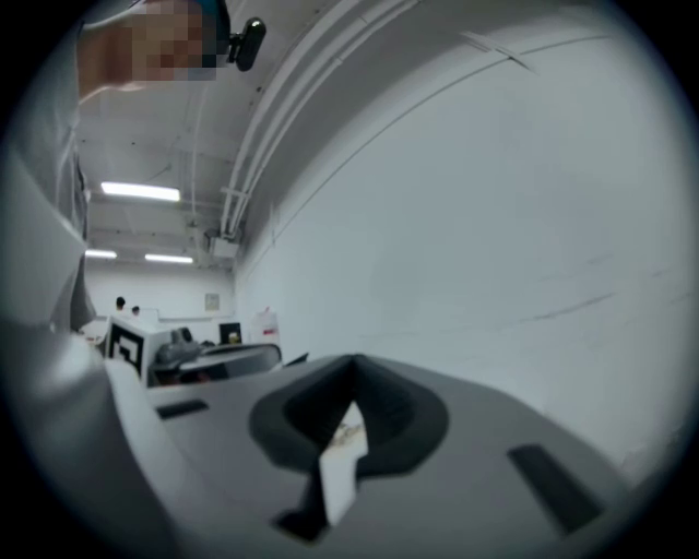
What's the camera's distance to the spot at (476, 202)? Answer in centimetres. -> 45.3 cm
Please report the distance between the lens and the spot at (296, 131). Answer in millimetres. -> 1761 mm
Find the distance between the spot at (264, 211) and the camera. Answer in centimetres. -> 222.6 cm
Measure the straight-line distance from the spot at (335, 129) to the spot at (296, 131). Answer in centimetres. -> 115.2 cm
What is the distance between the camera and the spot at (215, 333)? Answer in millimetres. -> 3867 mm
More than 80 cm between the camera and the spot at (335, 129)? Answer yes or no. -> Yes
